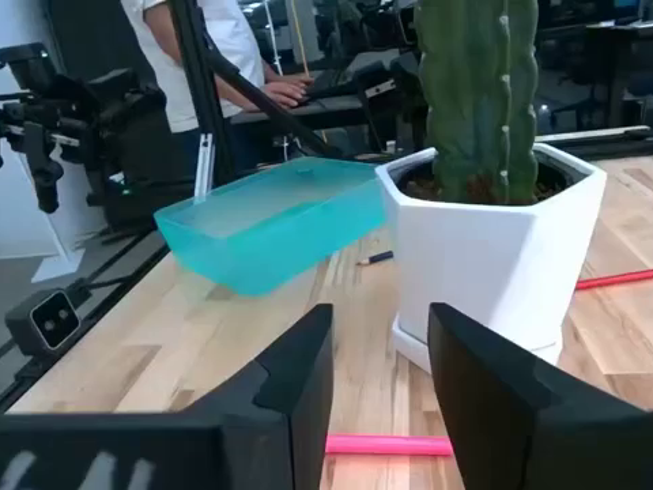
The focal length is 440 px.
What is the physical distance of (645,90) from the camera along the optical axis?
9.199 feet

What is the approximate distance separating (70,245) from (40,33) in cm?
140.3

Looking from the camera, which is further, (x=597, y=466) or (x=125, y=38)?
(x=125, y=38)

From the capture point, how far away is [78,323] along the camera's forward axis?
0.43 meters

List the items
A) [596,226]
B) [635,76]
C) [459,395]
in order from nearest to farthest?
[459,395]
[596,226]
[635,76]

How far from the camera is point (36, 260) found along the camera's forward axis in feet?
10.59

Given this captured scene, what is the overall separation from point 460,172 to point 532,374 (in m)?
0.22

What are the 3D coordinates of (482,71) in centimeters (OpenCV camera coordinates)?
(8.5, -9.4, 23.5)

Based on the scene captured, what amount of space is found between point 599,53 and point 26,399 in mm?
3134

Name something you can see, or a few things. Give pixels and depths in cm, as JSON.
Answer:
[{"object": "pot", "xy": [501, 259], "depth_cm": 24.1}]

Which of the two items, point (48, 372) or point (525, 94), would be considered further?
point (48, 372)

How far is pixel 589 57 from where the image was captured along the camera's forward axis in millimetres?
2636

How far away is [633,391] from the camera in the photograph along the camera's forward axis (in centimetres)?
27.6

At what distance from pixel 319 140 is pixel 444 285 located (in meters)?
0.53

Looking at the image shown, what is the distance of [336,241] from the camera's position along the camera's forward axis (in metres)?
0.52

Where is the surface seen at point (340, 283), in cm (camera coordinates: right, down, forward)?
(1.5, 4.0, 45.5)

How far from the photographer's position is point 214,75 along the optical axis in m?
0.75

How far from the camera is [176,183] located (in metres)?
0.87
